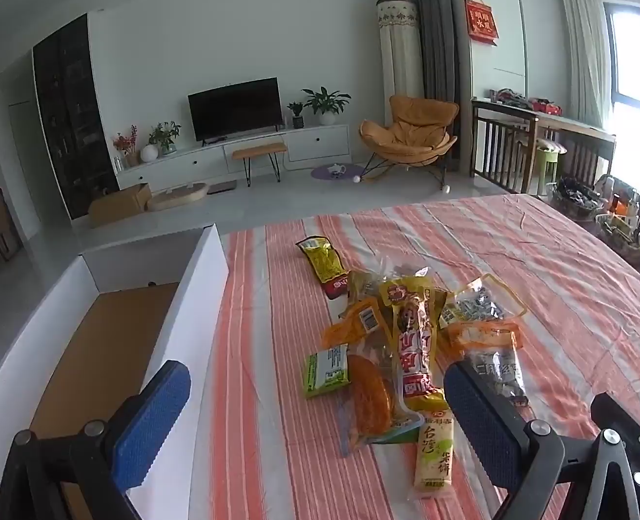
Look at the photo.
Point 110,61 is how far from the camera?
6.5 ft.

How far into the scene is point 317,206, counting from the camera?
6.6 ft.

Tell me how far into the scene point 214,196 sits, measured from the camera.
8.3 ft.

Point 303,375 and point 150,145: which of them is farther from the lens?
Point 150,145.

